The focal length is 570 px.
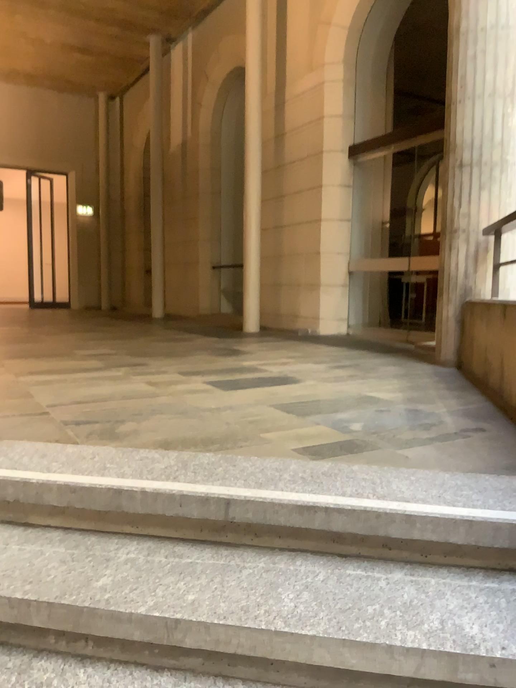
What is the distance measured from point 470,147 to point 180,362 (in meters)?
2.41

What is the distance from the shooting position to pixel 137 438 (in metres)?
2.08

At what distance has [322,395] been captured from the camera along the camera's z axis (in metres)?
2.90

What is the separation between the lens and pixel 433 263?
4.36m

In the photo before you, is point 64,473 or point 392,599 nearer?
point 392,599

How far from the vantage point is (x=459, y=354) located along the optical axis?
12.2 feet

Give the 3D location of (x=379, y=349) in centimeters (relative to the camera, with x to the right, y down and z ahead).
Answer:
(102, 11, 480)

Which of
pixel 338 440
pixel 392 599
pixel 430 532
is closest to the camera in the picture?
pixel 392 599

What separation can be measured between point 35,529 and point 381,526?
0.98 metres

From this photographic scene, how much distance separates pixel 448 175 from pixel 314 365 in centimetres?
159

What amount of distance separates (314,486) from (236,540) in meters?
0.26

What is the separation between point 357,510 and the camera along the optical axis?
1.46m

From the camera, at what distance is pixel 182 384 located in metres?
3.17

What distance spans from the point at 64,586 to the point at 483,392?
2363 mm

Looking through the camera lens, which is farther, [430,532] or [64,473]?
[64,473]

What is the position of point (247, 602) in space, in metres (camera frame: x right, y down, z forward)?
(-0.02, 0.59, 1.28)

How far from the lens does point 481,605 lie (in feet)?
4.18

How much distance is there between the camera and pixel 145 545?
5.06ft

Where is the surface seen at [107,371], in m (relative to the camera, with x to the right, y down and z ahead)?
(-0.92, 0.21, 3.55)

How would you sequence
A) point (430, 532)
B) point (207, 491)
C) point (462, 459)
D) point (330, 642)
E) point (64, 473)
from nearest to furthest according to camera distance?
point (330, 642)
point (430, 532)
point (207, 491)
point (64, 473)
point (462, 459)

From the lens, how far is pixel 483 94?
3.72 meters

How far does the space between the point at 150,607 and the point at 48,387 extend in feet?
6.33

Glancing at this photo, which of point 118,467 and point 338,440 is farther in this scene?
point 338,440
